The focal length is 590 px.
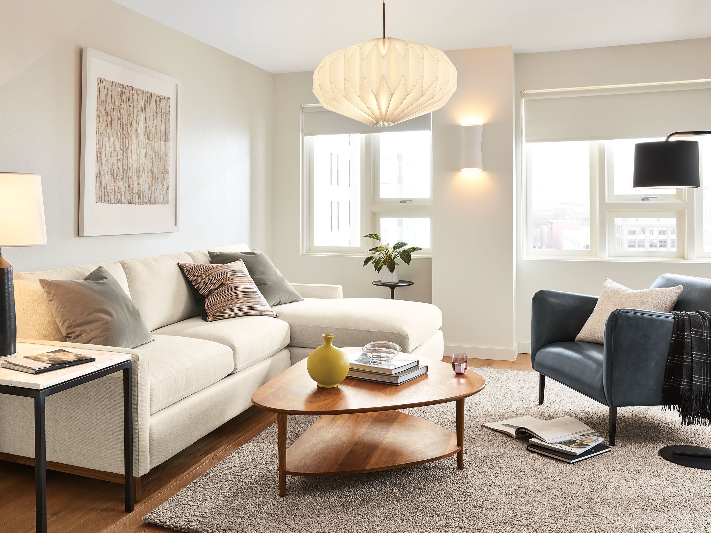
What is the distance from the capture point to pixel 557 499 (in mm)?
2341

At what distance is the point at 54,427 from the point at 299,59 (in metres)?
3.57

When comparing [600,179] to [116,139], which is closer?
[116,139]

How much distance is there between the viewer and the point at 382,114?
285cm

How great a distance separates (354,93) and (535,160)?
8.94 feet

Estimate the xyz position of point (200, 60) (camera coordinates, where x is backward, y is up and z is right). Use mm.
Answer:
(-4393, 1547, -1159)

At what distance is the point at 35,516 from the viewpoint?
7.08ft

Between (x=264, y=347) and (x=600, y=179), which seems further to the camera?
(x=600, y=179)

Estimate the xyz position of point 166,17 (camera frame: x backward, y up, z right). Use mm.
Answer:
(-3836, 1633, -1236)

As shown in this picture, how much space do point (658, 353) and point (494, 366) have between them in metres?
1.78

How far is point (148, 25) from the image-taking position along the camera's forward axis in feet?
12.6

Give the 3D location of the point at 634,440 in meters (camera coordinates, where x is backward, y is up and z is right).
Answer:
(-2.99, -0.87, 1.40)

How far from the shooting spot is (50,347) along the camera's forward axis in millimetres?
2395

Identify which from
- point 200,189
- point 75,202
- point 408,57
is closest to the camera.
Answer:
point 408,57

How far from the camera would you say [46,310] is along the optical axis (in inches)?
105

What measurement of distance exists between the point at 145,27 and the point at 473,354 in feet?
11.3

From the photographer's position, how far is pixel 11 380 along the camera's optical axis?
190 centimetres

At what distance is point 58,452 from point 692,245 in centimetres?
456

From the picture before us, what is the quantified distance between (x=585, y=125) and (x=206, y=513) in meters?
4.12

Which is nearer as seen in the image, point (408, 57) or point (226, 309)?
point (408, 57)

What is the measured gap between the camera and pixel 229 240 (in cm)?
486

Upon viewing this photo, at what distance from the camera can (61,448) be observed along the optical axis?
7.91 ft

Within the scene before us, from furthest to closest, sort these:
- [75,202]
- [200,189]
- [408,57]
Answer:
[200,189] > [75,202] > [408,57]
